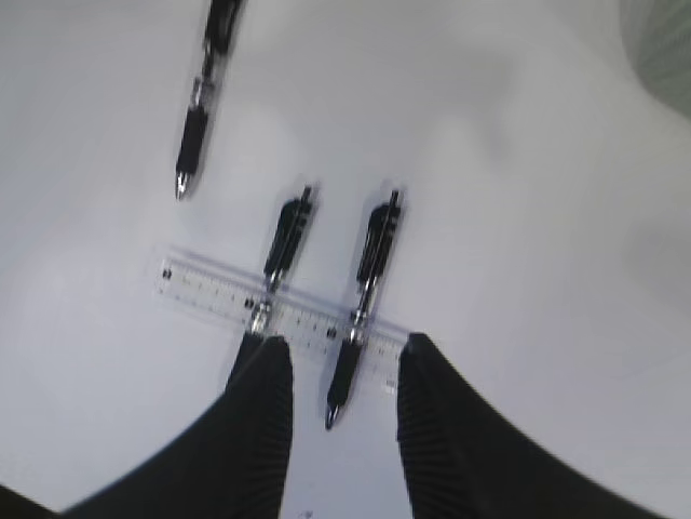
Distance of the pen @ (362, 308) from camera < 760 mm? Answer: yes
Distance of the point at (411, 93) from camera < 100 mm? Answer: no
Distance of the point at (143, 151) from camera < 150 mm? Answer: no
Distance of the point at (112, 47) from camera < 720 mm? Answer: yes
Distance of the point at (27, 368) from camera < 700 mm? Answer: yes
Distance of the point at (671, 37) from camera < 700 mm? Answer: yes
